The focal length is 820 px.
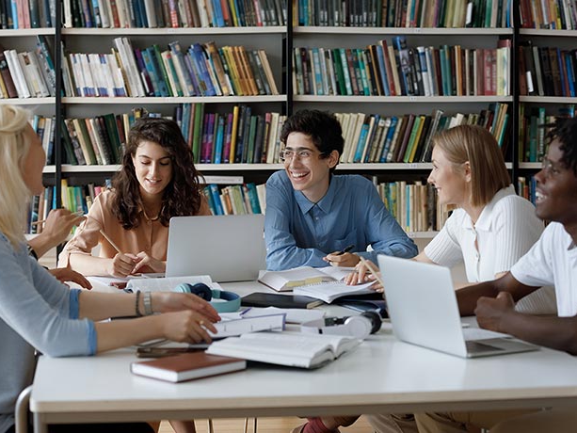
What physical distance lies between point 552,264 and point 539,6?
2537 mm

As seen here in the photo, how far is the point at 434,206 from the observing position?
4.15 metres

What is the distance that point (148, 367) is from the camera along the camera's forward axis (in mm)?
1421

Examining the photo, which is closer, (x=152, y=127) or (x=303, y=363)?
(x=303, y=363)

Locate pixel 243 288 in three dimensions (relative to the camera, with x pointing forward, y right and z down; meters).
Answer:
(2.41, -0.13, 0.21)

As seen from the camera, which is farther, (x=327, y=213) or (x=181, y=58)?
(x=181, y=58)

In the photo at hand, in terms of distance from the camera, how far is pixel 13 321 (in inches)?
59.7

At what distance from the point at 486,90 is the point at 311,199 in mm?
1442

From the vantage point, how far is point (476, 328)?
183 centimetres

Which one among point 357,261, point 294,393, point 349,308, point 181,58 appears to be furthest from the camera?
point 181,58

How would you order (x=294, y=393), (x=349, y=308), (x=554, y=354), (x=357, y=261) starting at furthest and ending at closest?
(x=357, y=261)
(x=349, y=308)
(x=554, y=354)
(x=294, y=393)

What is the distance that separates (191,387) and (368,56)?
294 cm

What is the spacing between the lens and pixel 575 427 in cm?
166

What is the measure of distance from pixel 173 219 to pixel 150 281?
209mm

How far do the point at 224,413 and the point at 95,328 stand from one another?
37cm

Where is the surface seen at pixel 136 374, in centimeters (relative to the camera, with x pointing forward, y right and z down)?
(144, -27, 28)

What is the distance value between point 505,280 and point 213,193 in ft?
7.46

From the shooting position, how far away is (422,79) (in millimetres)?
4072

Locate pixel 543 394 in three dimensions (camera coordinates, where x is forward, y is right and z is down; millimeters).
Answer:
(1375, 426, 298)

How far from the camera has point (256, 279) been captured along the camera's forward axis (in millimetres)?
2581

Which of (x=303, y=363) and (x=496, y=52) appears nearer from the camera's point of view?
(x=303, y=363)

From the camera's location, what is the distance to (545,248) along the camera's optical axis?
1.90 m

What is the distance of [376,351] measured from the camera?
1619 mm
